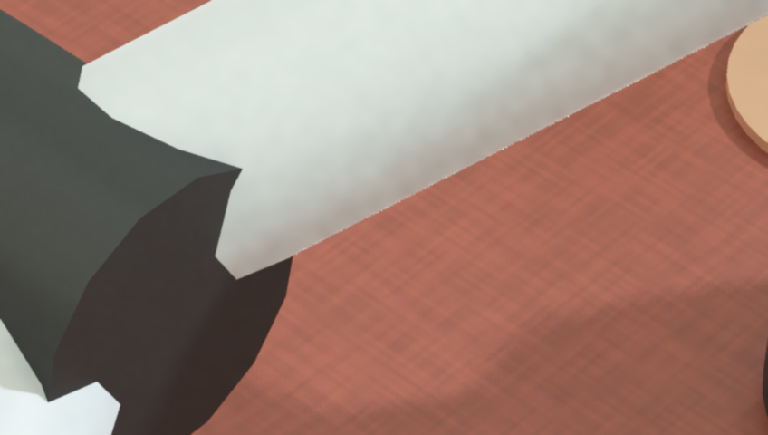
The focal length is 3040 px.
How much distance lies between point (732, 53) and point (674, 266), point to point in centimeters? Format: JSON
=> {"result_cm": 9.7}
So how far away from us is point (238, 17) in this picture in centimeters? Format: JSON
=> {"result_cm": 65.2}
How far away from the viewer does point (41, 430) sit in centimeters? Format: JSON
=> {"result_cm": 62.7}
